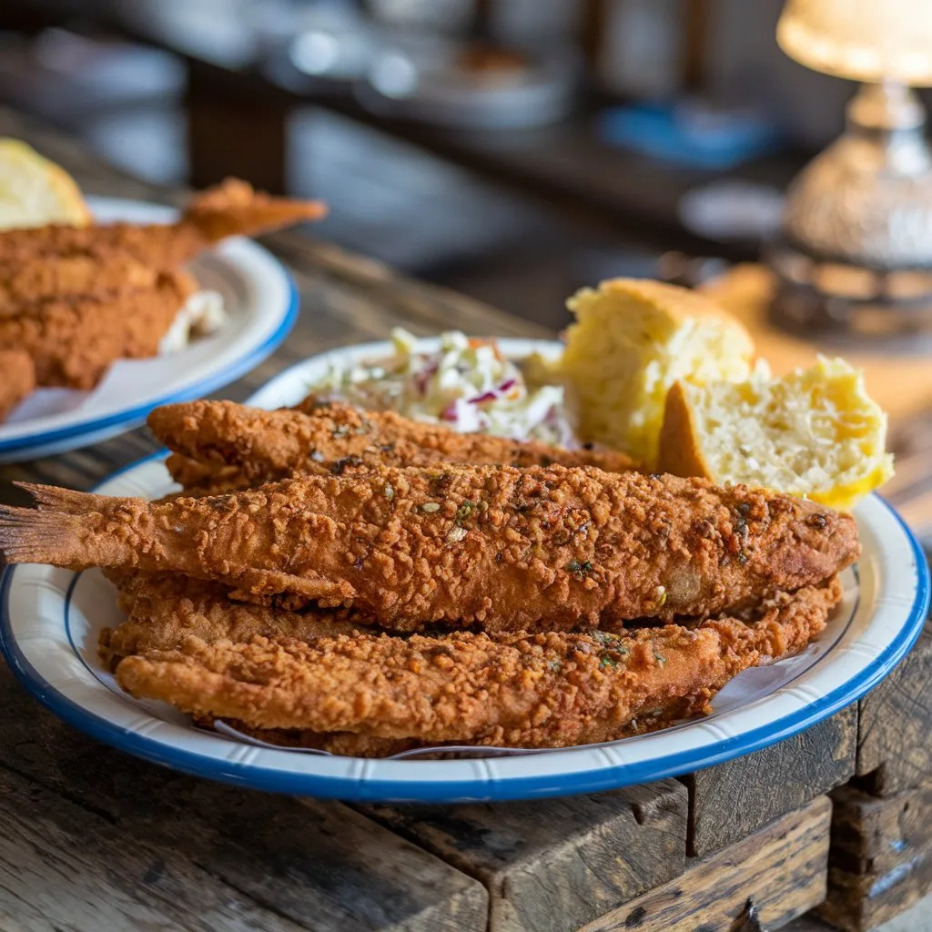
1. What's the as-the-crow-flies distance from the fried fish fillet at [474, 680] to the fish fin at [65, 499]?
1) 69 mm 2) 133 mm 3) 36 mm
2
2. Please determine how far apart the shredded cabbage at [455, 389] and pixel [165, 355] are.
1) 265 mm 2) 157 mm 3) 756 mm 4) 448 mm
2
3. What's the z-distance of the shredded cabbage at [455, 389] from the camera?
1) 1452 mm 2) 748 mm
2
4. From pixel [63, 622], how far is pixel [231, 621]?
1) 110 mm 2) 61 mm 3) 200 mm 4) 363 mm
2
